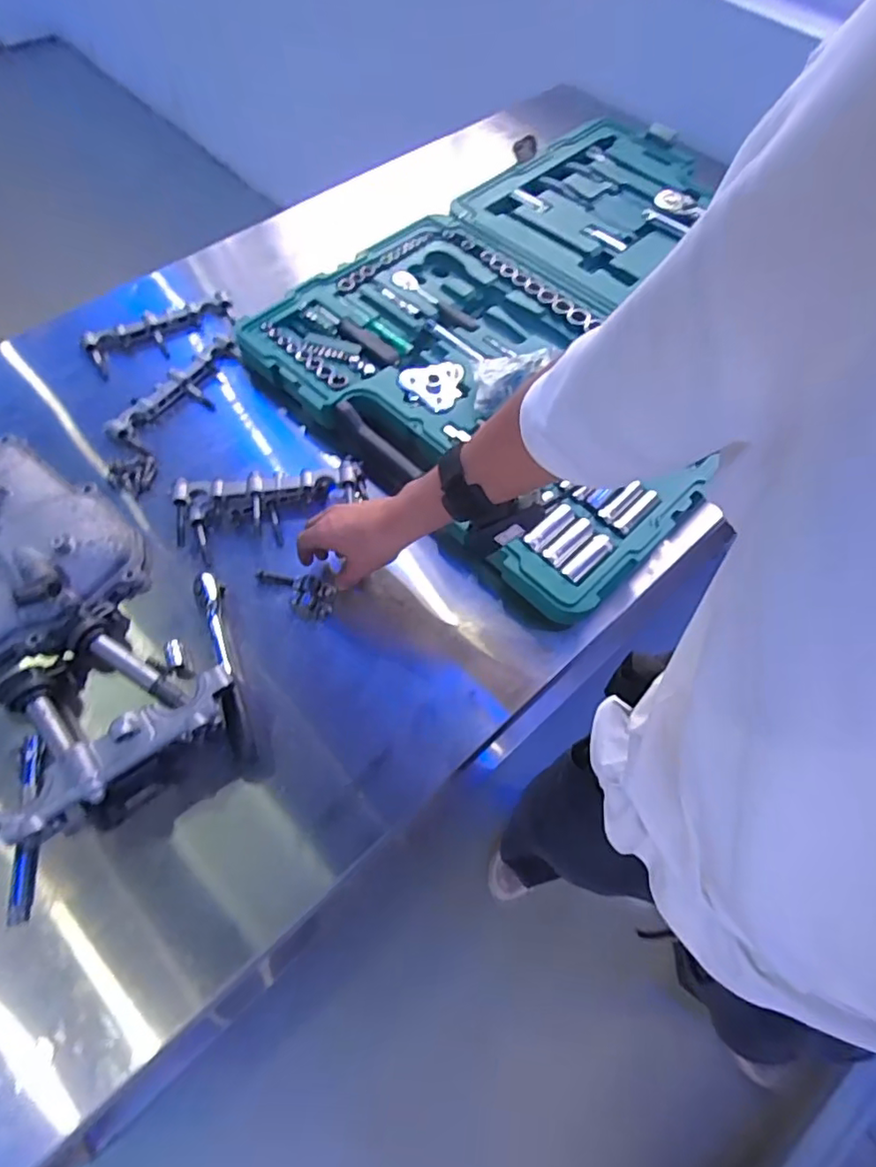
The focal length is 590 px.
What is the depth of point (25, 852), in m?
0.47
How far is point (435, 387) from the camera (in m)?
0.68
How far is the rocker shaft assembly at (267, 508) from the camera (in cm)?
64.0
